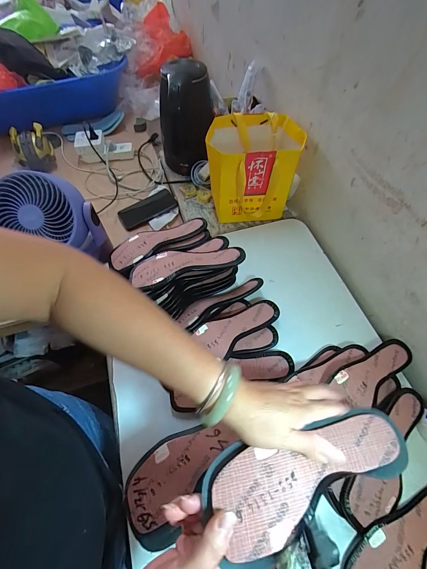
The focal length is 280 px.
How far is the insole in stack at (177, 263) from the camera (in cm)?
54.5
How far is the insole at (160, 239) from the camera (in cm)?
60.1
